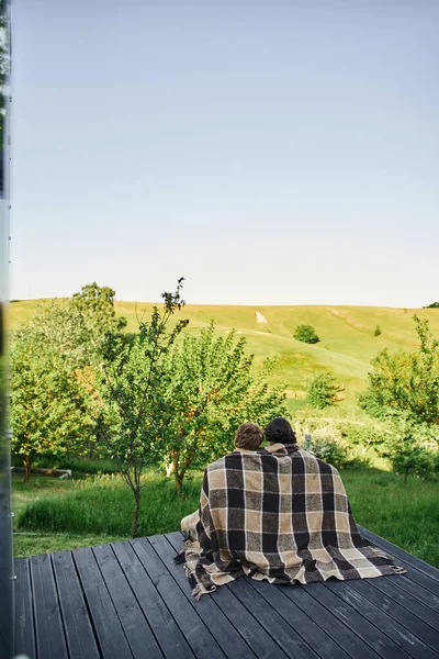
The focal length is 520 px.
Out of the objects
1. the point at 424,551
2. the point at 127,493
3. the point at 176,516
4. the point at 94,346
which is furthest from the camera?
the point at 94,346

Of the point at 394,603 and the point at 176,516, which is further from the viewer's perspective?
the point at 176,516

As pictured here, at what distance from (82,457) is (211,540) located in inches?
597

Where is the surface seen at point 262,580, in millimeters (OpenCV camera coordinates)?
(302, 1746, 3596)

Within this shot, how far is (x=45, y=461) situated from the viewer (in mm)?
16453

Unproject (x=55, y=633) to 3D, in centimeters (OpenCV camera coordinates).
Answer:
(-94, 174, 296)

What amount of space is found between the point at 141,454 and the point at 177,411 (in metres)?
1.65

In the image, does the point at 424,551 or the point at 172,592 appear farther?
the point at 424,551

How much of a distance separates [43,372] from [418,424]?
34.7 feet

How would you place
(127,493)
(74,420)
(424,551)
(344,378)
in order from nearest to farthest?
(424,551), (127,493), (74,420), (344,378)

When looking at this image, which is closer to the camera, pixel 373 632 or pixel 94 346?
pixel 373 632

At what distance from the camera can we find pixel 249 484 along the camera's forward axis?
12.6 ft

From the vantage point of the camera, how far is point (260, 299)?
7106 cm

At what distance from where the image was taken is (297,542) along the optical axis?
3811 mm

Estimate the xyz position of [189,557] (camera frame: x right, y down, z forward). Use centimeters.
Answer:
(-23, 171, 388)

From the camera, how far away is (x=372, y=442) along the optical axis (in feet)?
53.2

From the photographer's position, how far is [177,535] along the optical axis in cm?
447

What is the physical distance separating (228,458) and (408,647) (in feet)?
5.35

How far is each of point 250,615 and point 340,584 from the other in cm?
77

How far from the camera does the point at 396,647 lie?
2.84 meters

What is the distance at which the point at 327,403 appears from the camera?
3067 centimetres

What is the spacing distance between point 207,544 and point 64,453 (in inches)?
416

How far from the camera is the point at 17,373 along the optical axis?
13445mm
